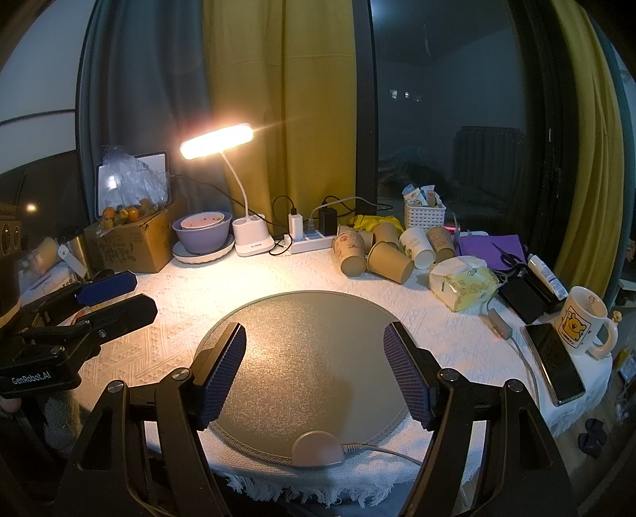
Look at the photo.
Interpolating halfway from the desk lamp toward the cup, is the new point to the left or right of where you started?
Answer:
Right
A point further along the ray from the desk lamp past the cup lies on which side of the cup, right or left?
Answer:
Right
